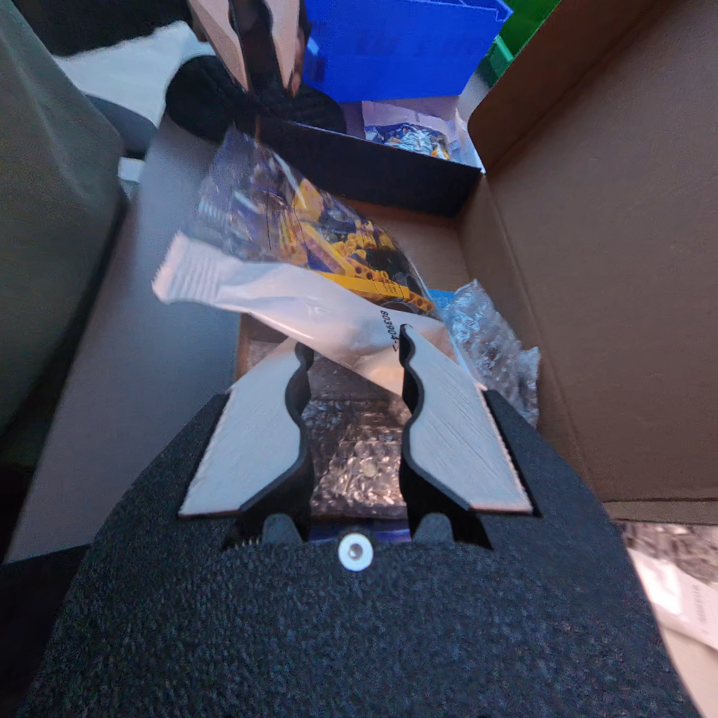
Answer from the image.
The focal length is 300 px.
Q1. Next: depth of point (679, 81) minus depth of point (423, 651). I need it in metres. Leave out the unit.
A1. 0.146

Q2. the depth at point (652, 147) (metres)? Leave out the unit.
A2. 0.194

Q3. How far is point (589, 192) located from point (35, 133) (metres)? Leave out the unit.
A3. 0.361

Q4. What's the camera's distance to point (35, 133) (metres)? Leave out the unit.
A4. 0.175

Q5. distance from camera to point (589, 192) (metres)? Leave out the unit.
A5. 0.222

